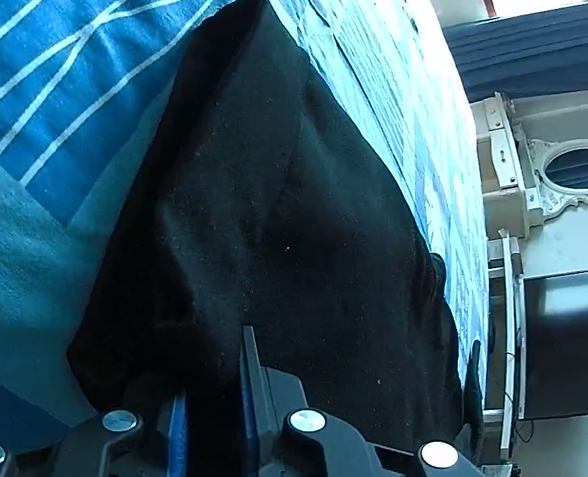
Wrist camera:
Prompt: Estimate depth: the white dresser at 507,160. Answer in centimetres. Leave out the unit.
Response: 254.0

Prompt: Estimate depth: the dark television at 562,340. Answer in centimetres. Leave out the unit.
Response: 186.9

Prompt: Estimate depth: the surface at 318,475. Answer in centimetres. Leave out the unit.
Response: 6.6

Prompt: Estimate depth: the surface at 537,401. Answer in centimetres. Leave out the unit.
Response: 172.6

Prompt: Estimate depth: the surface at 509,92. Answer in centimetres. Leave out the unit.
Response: 301.5

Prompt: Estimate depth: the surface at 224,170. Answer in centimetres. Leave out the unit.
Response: 11.6

